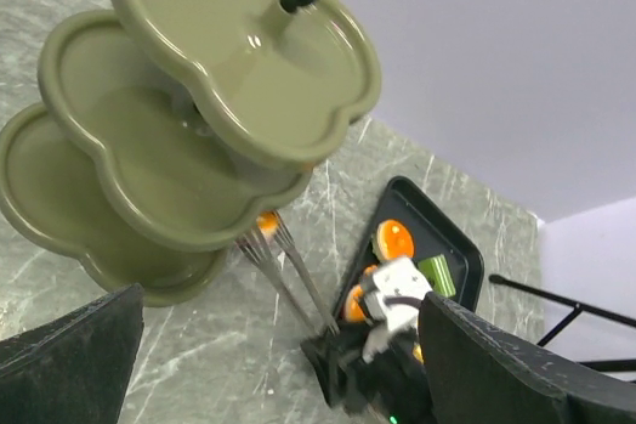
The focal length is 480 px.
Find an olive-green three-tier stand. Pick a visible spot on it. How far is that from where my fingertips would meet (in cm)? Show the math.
Where the fingertips would meet: pixel (279, 297), depth ≈ 14.9 cm
Olive-green three-tier stand: pixel (160, 103), depth ≈ 39.6 cm
Forward = object depth − fingertip depth = 39.6 − 14.9 = 24.7 cm
Right of the fingertips ≈ -10.9 cm
Down from the fingertips ≈ -13.3 cm
Total distance = √(forward² + right² + down²) = √(24.7² + (-10.9)² + (-13.3)²) = 30.1 cm
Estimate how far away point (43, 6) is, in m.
0.51
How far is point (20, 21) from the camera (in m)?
0.49
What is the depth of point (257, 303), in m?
0.57
